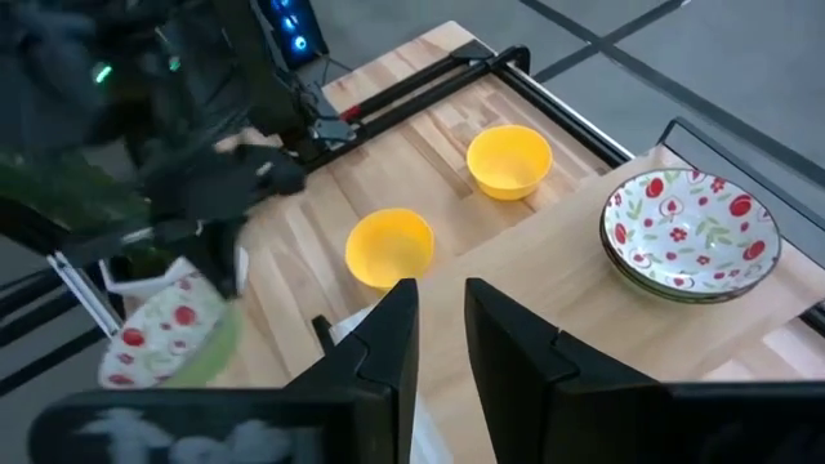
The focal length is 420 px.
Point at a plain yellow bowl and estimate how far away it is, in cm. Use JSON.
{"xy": [511, 152], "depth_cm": 64.0}
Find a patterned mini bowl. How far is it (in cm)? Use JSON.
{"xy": [691, 232], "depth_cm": 35.1}
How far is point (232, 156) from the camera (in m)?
0.295
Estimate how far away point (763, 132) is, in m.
1.676
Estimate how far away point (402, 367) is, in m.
0.064
